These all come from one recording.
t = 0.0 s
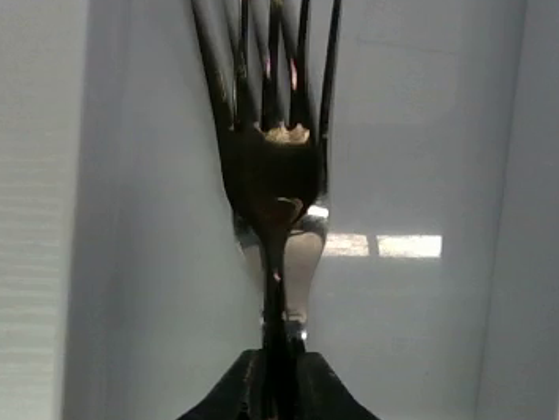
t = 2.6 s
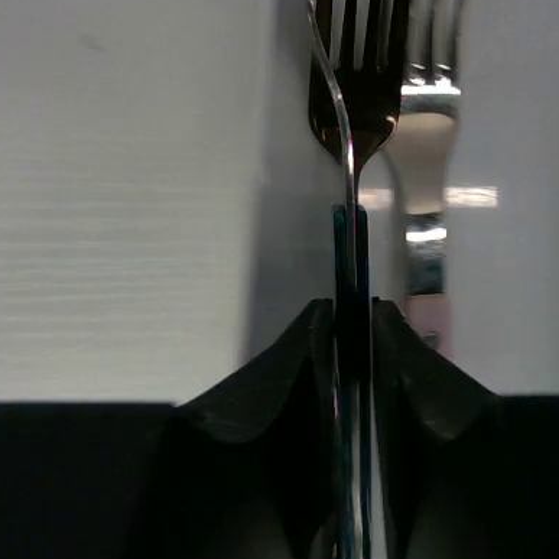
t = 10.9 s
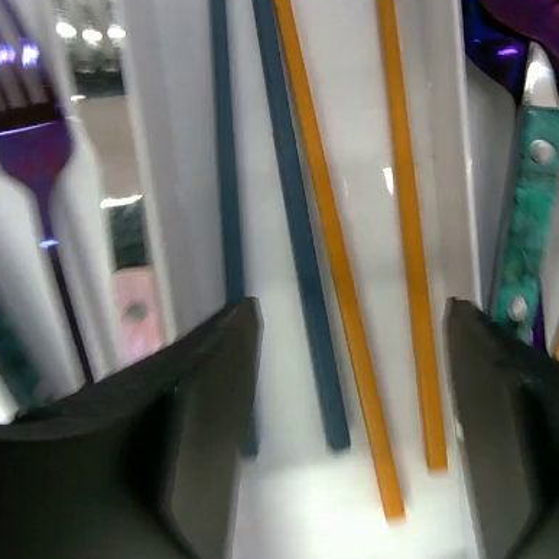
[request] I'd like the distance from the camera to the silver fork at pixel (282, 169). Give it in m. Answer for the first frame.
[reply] 0.136
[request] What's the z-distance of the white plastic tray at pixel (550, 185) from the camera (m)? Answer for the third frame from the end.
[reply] 0.155
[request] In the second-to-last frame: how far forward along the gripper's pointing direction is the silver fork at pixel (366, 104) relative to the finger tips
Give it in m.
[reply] 0.040
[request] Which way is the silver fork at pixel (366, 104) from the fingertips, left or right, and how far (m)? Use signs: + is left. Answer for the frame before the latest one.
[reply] -0.004
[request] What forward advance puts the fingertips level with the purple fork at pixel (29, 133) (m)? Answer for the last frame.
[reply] 0.043
